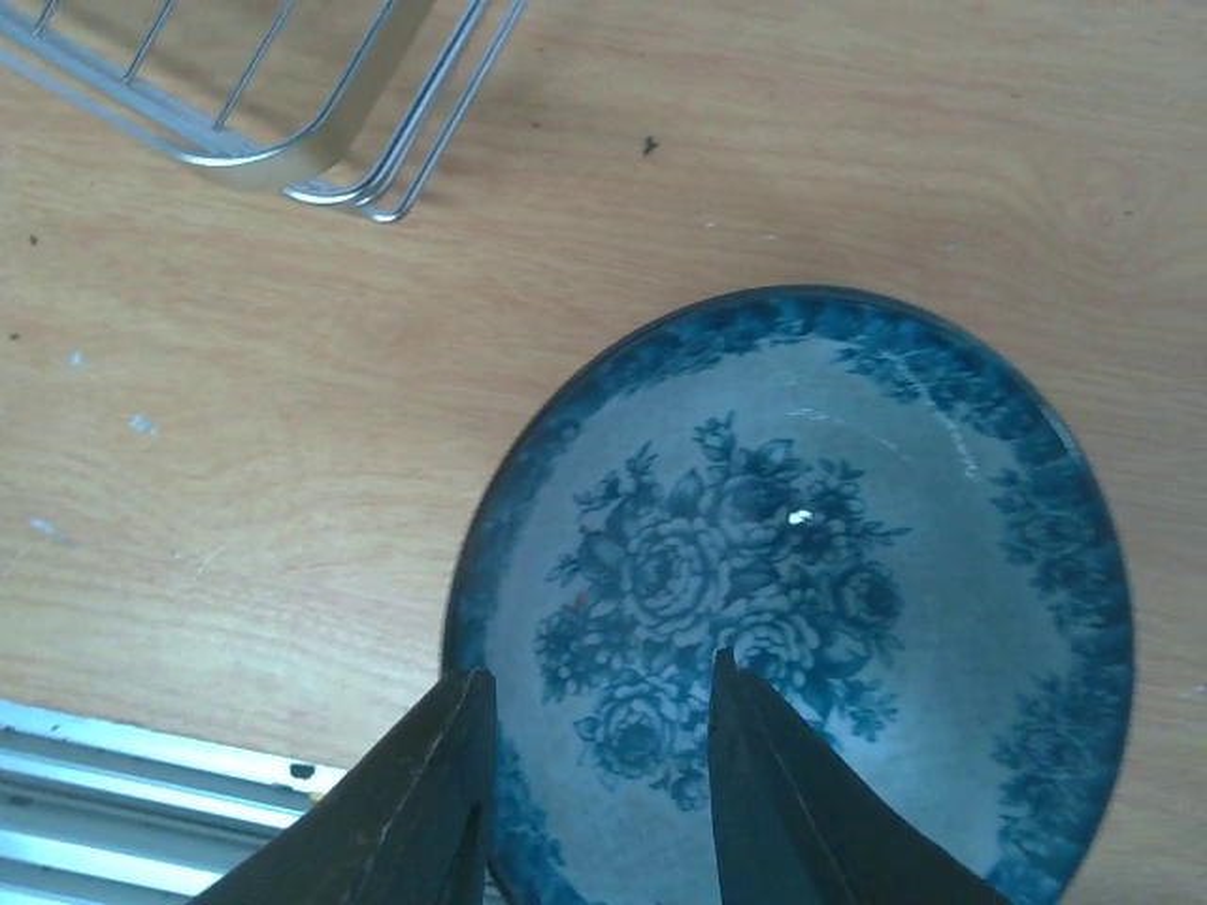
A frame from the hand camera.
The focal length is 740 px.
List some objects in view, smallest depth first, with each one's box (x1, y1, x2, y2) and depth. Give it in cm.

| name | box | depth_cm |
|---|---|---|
| blue floral plate | [443, 287, 1133, 905] | 15.8 |
| metal wire rack | [0, 0, 526, 222] | 23.5 |
| silver metal rail | [0, 701, 343, 905] | 24.0 |

